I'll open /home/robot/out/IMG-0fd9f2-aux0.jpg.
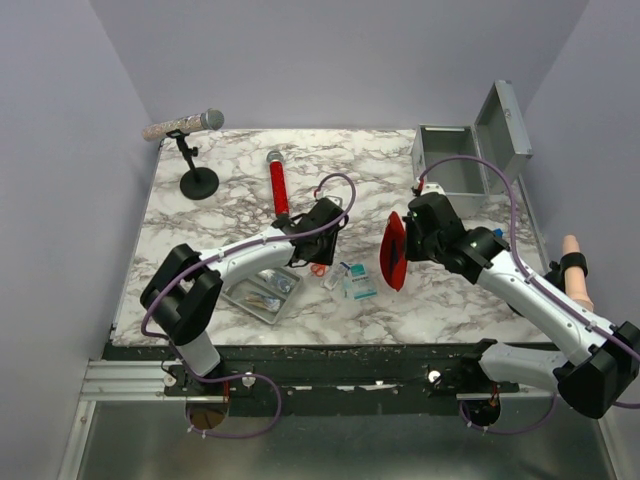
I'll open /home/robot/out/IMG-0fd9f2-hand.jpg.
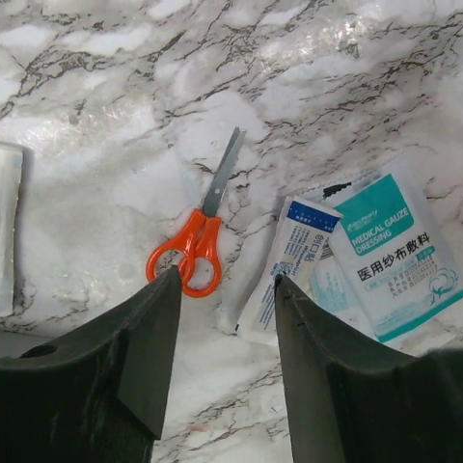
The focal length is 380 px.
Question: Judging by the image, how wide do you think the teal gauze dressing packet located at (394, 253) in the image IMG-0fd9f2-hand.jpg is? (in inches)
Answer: 2.3 in

